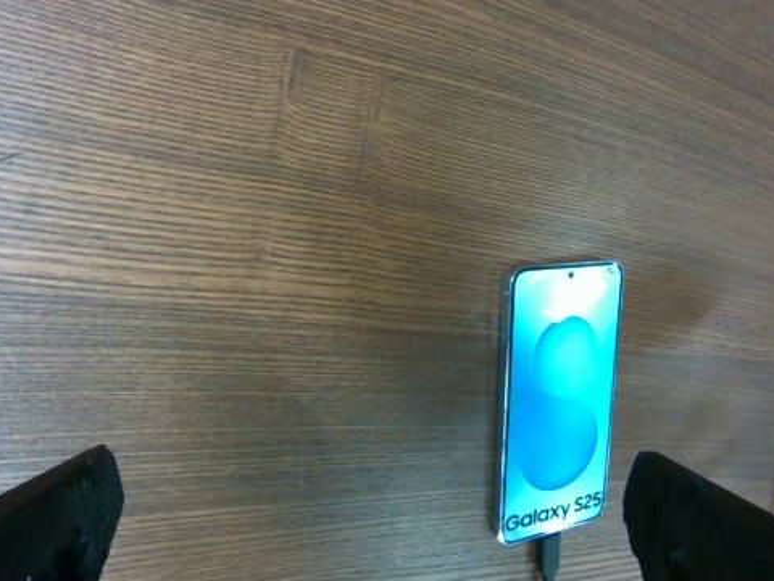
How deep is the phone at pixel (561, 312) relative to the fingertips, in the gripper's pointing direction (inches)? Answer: 6.2 in
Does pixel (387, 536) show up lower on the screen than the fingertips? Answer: Yes
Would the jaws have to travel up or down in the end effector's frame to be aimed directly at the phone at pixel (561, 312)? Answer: Down
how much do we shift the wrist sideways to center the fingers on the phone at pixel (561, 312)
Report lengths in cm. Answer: Right 9.0 cm
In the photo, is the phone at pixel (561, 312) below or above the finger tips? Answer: Above
